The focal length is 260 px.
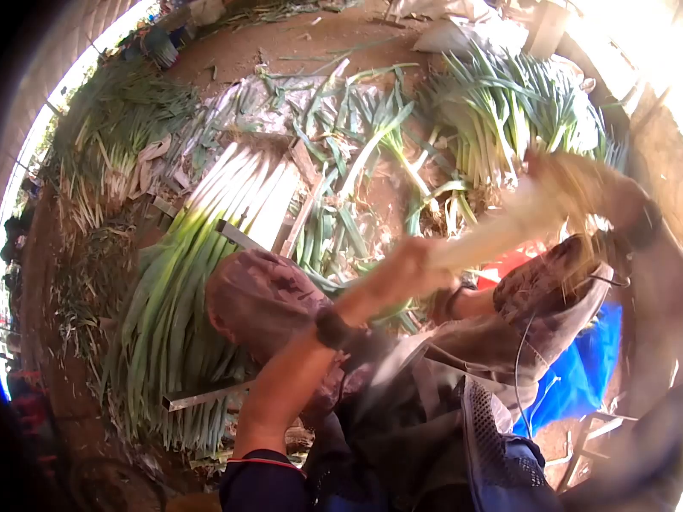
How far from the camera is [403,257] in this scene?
296 mm

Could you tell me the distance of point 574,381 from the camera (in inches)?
19.23

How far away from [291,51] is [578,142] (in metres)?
1.733

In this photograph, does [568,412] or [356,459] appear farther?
[568,412]

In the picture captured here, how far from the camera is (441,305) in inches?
29.86

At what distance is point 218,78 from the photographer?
143.7 centimetres

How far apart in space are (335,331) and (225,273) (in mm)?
191

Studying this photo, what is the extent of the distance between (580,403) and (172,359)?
44.70 inches

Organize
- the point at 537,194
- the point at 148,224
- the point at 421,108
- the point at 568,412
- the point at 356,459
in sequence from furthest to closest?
the point at 148,224, the point at 421,108, the point at 568,412, the point at 356,459, the point at 537,194

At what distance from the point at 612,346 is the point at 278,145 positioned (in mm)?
1249

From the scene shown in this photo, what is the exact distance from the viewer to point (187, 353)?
0.468 meters

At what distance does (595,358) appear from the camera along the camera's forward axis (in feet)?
1.632

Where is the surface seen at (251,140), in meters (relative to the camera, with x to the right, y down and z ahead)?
(-0.268, -0.327, 0.670)

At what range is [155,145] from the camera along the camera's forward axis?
119.9 centimetres

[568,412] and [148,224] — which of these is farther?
[148,224]

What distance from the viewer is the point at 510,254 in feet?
2.244

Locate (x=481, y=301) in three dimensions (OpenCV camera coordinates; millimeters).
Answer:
(337, 113, 566)

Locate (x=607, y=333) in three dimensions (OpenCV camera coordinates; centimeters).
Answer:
(90.9, 27.7, 52.0)

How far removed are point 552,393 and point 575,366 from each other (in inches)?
4.88

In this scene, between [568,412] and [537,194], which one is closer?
[537,194]

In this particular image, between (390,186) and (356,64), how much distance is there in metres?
0.900

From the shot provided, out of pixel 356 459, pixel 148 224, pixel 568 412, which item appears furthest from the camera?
pixel 148 224

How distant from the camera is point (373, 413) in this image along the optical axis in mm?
381
